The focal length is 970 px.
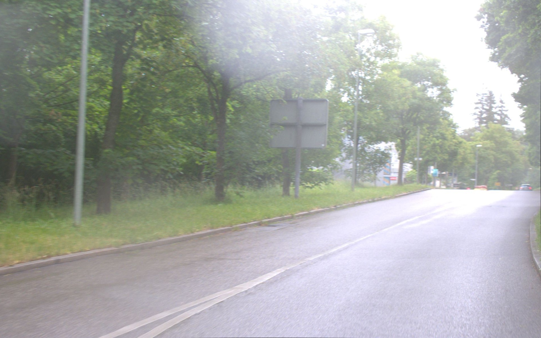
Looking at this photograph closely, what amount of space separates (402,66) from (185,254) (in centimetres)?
5224

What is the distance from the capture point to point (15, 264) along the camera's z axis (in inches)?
533

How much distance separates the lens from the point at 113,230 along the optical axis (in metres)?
19.6

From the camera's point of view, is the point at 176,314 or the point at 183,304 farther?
the point at 183,304

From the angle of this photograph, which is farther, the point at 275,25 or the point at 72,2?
the point at 275,25

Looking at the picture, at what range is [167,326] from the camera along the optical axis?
8806mm

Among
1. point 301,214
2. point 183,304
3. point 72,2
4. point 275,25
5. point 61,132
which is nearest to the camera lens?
point 183,304

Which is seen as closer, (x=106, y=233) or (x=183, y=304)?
(x=183, y=304)

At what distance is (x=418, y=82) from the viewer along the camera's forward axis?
7354 cm

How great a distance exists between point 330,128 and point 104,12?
18.6 metres

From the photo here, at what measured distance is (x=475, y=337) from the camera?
27.7 feet

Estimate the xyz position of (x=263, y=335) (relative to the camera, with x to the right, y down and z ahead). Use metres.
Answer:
(-0.05, 1.49, 8.52)

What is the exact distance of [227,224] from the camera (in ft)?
75.4

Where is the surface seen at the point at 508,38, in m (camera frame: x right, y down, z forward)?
(8.93, -4.69, 35.96)

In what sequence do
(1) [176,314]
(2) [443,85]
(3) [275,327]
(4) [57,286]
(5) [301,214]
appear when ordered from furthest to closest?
(2) [443,85] > (5) [301,214] > (4) [57,286] > (1) [176,314] > (3) [275,327]

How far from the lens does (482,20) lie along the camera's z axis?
36254 mm

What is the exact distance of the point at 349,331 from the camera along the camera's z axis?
28.3 feet

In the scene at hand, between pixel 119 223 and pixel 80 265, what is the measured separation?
19.2 ft

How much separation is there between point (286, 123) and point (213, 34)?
12.7m

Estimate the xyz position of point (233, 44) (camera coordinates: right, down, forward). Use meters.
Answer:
(-0.99, -3.37, 27.17)

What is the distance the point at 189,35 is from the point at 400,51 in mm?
39153

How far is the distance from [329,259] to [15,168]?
1097 inches

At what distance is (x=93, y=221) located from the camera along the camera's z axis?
2149cm
